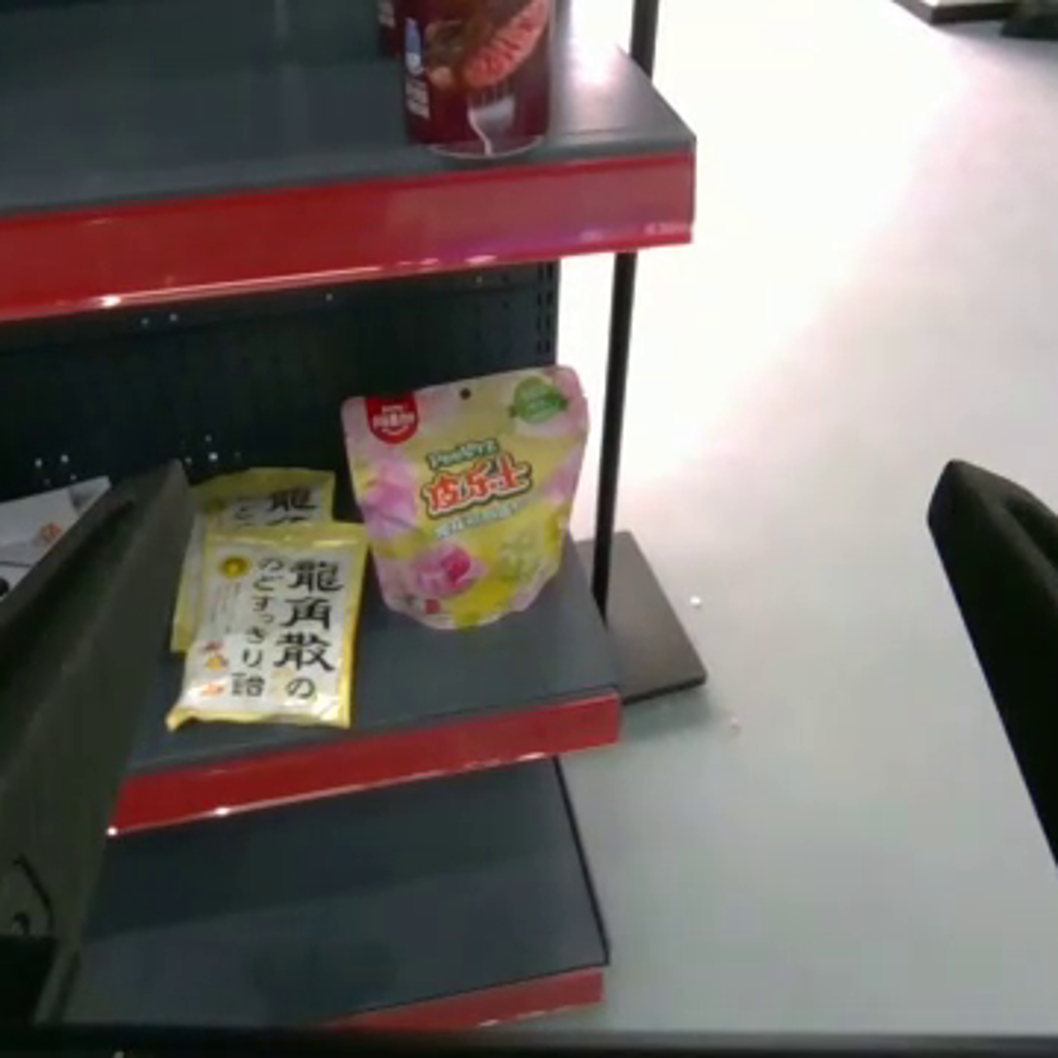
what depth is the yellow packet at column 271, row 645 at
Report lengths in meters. 0.731 meters
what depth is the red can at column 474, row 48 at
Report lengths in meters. 0.374 meters
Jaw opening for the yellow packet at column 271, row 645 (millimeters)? 119 millimeters
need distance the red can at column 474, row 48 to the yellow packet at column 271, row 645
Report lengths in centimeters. 47.6 centimeters
